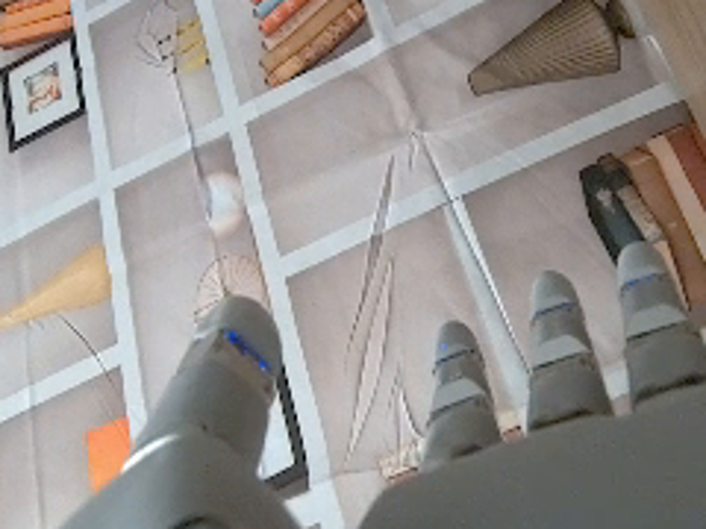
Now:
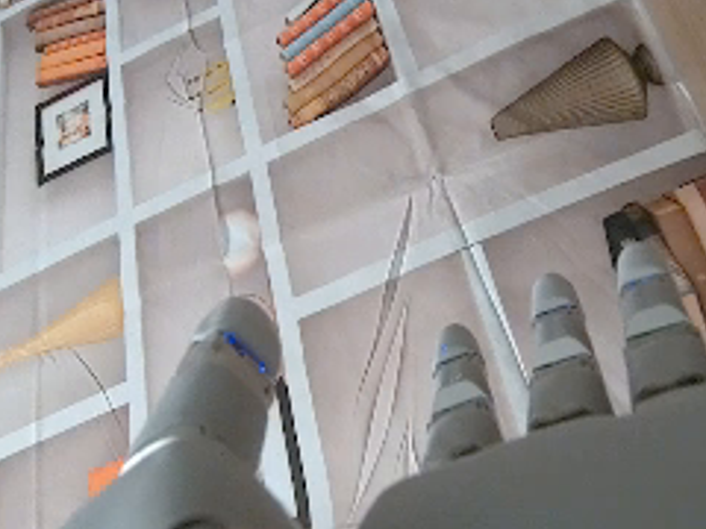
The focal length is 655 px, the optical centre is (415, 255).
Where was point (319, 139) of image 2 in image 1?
[297, 98]
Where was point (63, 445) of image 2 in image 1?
[57, 409]
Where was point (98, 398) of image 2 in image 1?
[89, 361]
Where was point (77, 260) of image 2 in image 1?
[58, 226]
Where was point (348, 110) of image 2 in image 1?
[325, 68]
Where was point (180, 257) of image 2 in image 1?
[163, 220]
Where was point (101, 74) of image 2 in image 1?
[68, 35]
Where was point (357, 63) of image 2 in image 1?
[332, 19]
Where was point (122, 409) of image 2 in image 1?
[114, 371]
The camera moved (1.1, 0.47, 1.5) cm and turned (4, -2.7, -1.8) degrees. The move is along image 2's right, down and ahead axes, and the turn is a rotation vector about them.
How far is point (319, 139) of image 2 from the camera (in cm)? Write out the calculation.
Same point in image 1: (297, 98)
Lens distortion: small, but non-square pixels can throw off triangulation
Depth by eye ≈ 57.7 cm
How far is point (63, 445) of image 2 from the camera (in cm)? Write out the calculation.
Same point in image 1: (57, 409)
Lens distortion: small, but non-square pixels can throw off triangulation
Depth by eye ≈ 53.6 cm
